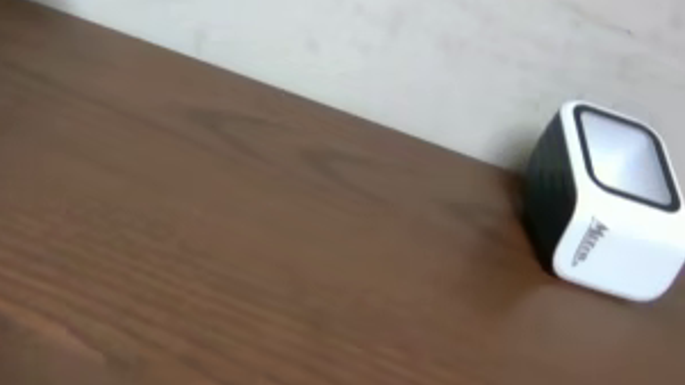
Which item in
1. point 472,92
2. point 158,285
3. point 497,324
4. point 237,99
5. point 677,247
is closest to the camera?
point 158,285

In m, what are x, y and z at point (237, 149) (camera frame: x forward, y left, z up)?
(0.506, 0.074, 0.030)

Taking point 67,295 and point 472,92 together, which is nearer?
point 67,295

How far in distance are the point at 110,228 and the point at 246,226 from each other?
8.6 centimetres

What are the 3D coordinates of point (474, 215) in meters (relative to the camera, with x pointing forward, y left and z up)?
(0.565, -0.093, -0.016)

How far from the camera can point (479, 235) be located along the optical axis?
0.540m

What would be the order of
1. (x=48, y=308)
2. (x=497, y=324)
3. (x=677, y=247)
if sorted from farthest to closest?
(x=677, y=247)
(x=497, y=324)
(x=48, y=308)

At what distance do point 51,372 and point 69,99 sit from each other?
236 mm

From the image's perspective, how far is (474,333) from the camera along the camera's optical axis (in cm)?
43.9

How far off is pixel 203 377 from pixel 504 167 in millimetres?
402

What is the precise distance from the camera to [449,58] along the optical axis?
0.611 meters

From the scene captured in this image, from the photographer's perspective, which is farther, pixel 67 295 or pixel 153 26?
pixel 153 26

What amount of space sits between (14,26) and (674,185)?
488 mm

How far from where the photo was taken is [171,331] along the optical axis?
0.339 meters

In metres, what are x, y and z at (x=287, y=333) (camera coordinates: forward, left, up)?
(0.372, 0.029, -0.070)

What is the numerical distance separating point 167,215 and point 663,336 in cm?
33.8

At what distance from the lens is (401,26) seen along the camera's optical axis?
596 mm

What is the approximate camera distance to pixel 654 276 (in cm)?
54.0

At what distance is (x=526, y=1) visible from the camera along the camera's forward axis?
1.931ft

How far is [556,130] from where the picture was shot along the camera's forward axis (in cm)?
56.9

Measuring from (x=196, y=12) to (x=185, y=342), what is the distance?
0.333 metres

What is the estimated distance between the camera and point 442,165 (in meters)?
0.618

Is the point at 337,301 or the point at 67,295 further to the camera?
the point at 337,301
